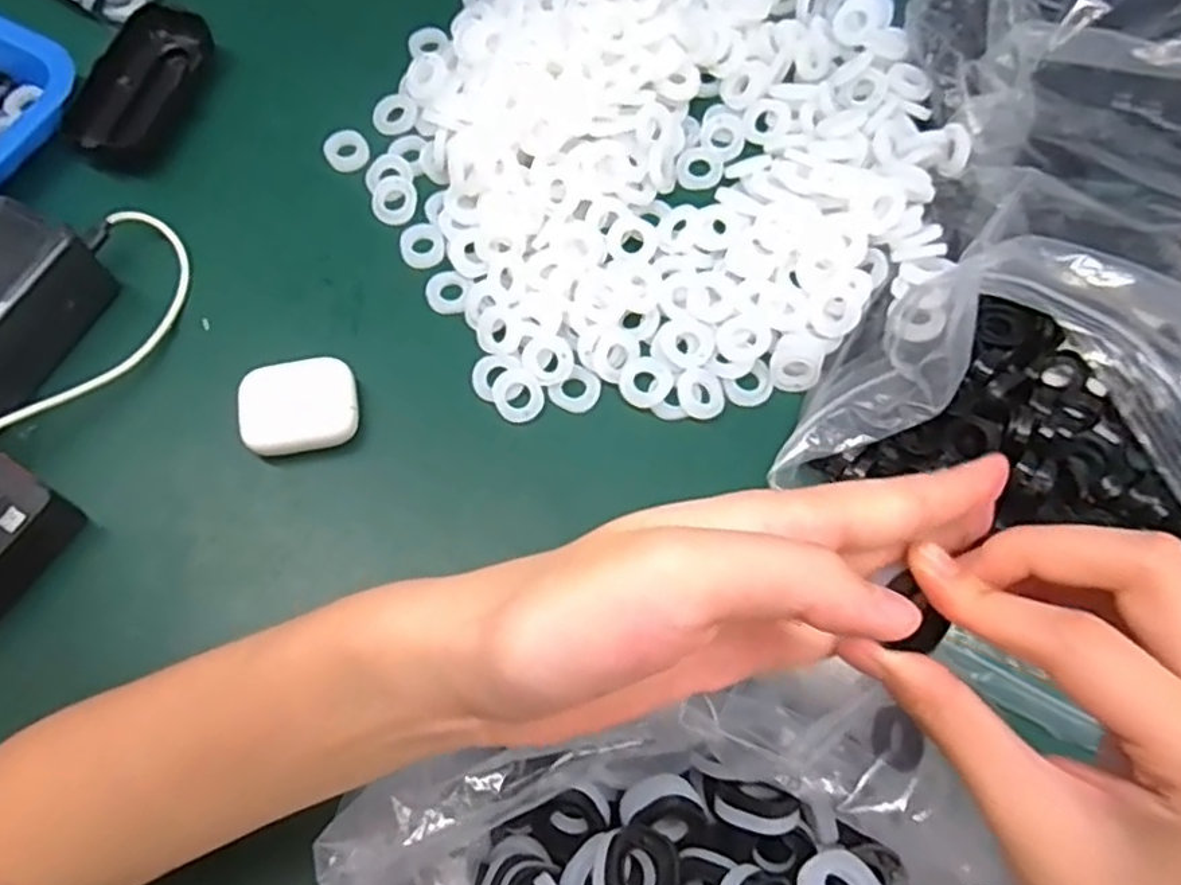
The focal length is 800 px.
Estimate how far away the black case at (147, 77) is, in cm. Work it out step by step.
Edges: (192, 11), (97, 166)
Physical size ≈ 10.9 cm
Size in pixels = √((192 − 97)² + (166 − 11)²) = 182 px
Depth = focal length × physical size ÷ size in pixels = 800 × 10.9 ÷ 182 = 47.9 cm
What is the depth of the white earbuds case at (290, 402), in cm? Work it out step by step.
Edges: (237, 408), (360, 408)
Physical size ≈ 6.2 cm
Size in pixels = 360 − 237 = 123 px
Depth = focal length × physical size ÷ size in pixels = 800 × 6.2 ÷ 123 = 40.3 cm
